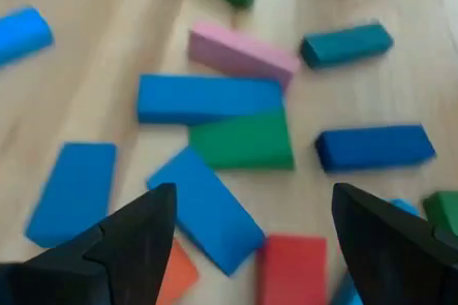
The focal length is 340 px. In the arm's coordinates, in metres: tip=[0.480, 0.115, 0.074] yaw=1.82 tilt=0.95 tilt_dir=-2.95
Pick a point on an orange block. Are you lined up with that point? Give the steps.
Orange block: pixel (181, 276)
Where the gripper would land, going straight down: (233, 252)
Gap right in the picture ≈ -0.025 m
Gap up in the picture ≈ -0.013 m
Picture right, in the arm's axes = (cos(yaw), sin(yaw)) = (cos(1.82), sin(1.82)) = (-0.247, 0.969)
Picture up, in the arm's axes = (-sin(yaw), cos(yaw)) = (-0.969, -0.247)
Move = gap right × picture right + gap up × picture up = -0.025 × (-0.247, 0.969) + (-0.013) × (-0.969, -0.247) = (0.019, -0.021) m
New position = tip + move = (0.480, 0.115) + (0.019, -0.021) = (0.499, 0.094) m
Length of the move = √(0.019² + (-0.021)²) = 0.028 m
Lined up (within 0.02 m)? 0.028 ≥ 0.02, so no
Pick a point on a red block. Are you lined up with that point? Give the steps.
Red block: pixel (294, 254)
Where the gripper would land, going straight down: (233, 252)
Gap right in the picture ≈ 0.026 m
Gap up in the picture ≈ -0.004 m
Picture right, in the arm's axes = (cos(yaw), sin(yaw)) = (cos(1.82), sin(1.82)) = (-0.247, 0.969)
Picture up, in the arm's axes = (-sin(yaw), cos(yaw)) = (-0.969, -0.247)
Move = gap right × picture right + gap up × picture up = 0.026 × (-0.247, 0.969) + (-0.004) × (-0.969, -0.247) = (-0.003, 0.026) m
New position = tip + move = (0.480, 0.115) + (-0.003, 0.026) = (0.477, 0.141) m
Length of the move = √((-0.003)² + 0.026²) = 0.026 m
Lined up (within 0.02 m)? 0.026 ≥ 0.02, so no
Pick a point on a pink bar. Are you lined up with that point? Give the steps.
Pink bar: pixel (226, 50)
Where the gripper would land, going straight down: (233, 252)
Gap right in the picture ≈ -0.006 m
Gap up in the picture ≈ 0.120 m
Picture right, in the arm's axes = (cos(yaw), sin(yaw)) = (cos(1.82), sin(1.82)) = (-0.247, 0.969)
Picture up, in the arm's axes = (-sin(yaw), cos(yaw)) = (-0.969, -0.247)
Move = gap right × picture right + gap up × picture up = -0.006 × (-0.247, 0.969) + 0.120 × (-0.969, -0.247) = (-0.115, -0.035) m
New position = tip + move = (0.480, 0.115) + (-0.115, -0.035) = (0.365, 0.080) m
Length of the move = √((-0.115)² + (-0.035)²) = 0.120 m
Lined up (within 0.02 m)? 0.120 ≥ 0.02, so no
